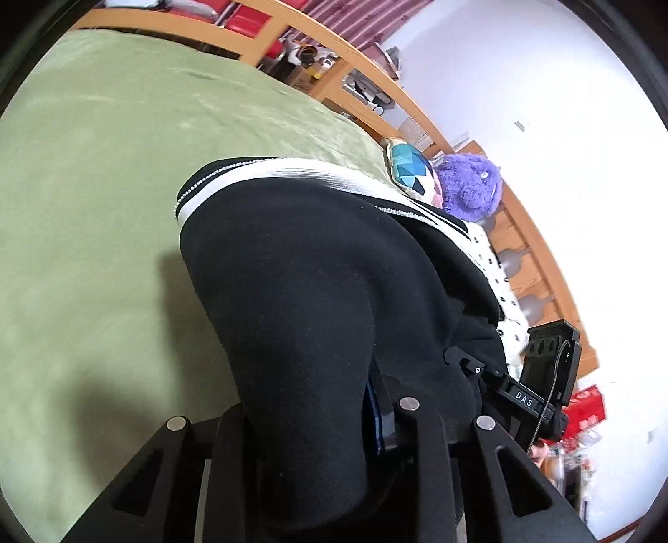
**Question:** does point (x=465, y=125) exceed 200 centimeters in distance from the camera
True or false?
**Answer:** false

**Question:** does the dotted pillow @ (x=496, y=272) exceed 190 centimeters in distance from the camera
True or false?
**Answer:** false

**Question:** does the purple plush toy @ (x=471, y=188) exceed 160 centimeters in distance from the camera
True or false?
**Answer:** false

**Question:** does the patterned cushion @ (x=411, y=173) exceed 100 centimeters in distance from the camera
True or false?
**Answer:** false

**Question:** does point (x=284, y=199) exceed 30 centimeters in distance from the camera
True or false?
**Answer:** false

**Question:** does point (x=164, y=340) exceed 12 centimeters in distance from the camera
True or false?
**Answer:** true

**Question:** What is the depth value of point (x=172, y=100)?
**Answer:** 29.1 centimeters

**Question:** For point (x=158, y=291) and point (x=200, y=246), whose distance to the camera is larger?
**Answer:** point (x=158, y=291)

